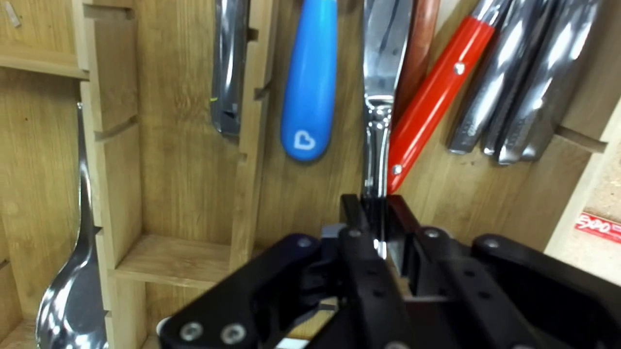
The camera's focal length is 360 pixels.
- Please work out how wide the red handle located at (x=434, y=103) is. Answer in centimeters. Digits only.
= 1.5
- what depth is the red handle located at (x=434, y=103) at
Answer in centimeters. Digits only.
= 15.6
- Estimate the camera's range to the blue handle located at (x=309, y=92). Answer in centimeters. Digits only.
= 15.6
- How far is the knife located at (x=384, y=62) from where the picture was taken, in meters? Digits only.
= 0.149
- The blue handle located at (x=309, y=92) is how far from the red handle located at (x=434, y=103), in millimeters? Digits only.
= 55
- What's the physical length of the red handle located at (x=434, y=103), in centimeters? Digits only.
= 7.3
